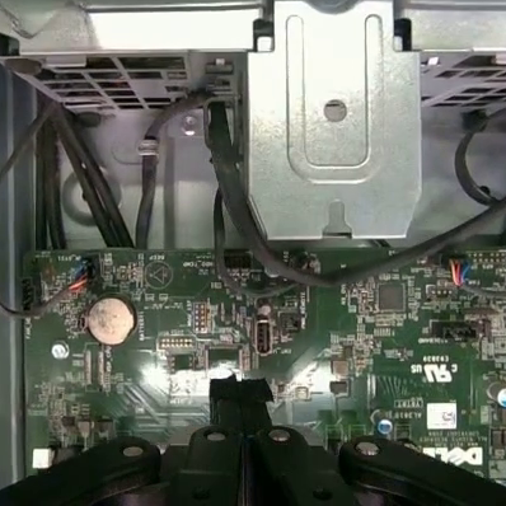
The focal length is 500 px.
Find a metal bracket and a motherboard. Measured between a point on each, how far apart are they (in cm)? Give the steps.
Metal bracket: pixel (333, 89), depth ≈ 14.0 cm
Motherboard: pixel (398, 356), depth ≈ 22.3 cm
Offset in the image plane ≈ 11.1 cm
Depth offset = 22.3 − 14.0 = 8.3 cm
Distance = √(offset in the image plane² + depth offset²) = √(11.1² + 8.3²) = 13.9 cm
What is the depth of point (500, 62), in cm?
14.8
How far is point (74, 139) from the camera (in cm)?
22.8
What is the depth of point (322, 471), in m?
0.09
